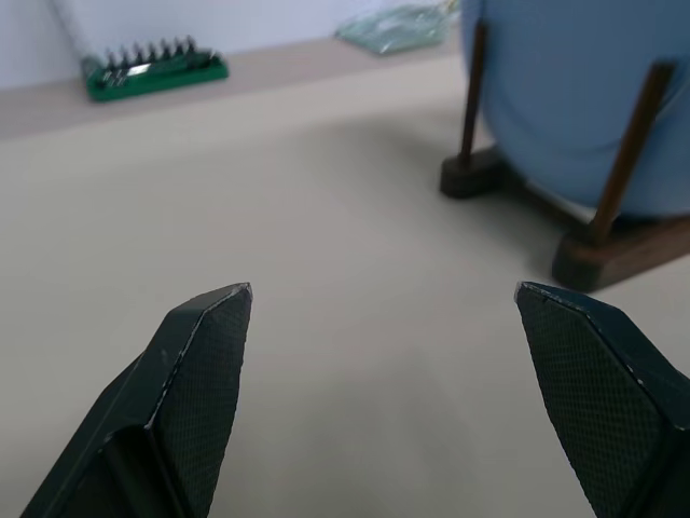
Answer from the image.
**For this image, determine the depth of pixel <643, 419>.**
Approx. 6.0 cm.

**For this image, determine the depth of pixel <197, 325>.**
Approx. 7.2 cm.

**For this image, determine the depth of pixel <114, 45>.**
Approx. 51.0 cm.

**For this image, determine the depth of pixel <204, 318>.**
Approx. 7.5 cm.

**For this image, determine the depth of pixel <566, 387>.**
Approx. 8.0 cm.

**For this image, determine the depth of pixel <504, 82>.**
Approx. 21.0 cm.

